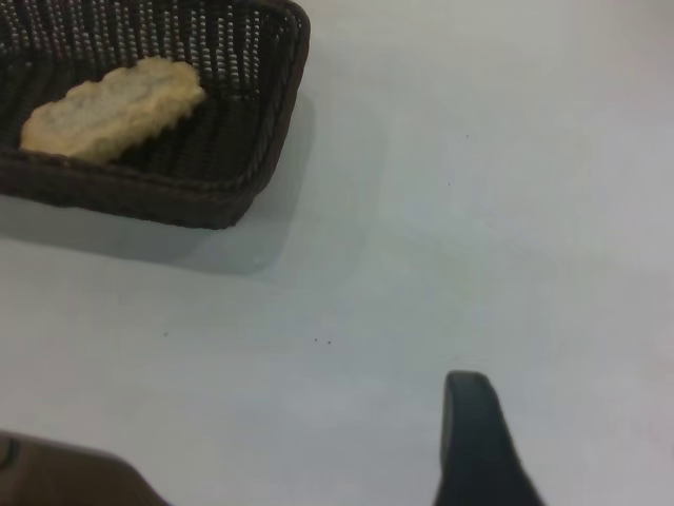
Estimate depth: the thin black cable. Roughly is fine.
thin black cable not found
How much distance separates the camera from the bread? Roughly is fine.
about 499 mm
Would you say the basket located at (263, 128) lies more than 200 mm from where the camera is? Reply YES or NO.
YES
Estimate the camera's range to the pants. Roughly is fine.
not in frame
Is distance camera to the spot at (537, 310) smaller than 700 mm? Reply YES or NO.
YES
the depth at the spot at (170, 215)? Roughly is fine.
about 467 mm
